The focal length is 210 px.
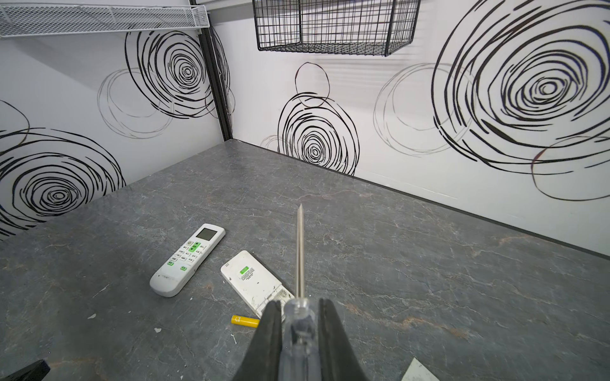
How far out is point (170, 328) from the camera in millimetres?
313

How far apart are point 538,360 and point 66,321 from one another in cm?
65.8

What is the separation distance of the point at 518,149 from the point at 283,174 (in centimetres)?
52.3

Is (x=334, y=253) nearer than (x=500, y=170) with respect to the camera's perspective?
Yes

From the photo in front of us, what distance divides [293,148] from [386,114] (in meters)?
0.334

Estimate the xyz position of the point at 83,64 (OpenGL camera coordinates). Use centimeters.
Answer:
(-55.2, 30.2, -54.7)

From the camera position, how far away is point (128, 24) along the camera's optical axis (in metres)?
0.572

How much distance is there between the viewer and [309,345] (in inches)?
2.59

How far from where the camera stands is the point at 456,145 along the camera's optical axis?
1.531 ft

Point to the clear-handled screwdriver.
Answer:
(299, 251)

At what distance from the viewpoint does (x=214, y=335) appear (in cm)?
30.3

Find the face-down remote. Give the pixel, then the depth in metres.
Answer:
(253, 280), 0.348 metres

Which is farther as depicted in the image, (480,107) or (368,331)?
(480,107)

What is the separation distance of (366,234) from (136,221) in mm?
526

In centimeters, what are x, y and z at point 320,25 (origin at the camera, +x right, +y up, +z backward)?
(5.2, 36.9, -51.3)

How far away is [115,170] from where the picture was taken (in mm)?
659

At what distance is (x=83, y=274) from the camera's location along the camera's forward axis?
395 millimetres

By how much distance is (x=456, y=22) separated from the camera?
0.386 m

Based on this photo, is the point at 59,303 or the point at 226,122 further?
the point at 226,122
